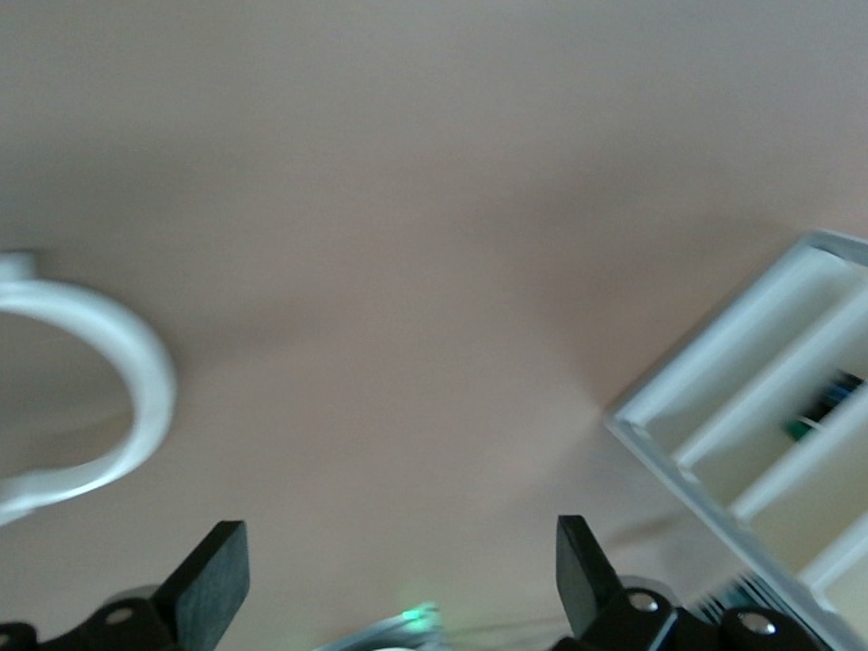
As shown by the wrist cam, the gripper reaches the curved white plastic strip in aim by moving up.
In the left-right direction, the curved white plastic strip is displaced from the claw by 22.4 cm left.
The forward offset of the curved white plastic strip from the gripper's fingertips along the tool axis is 17.9 cm.
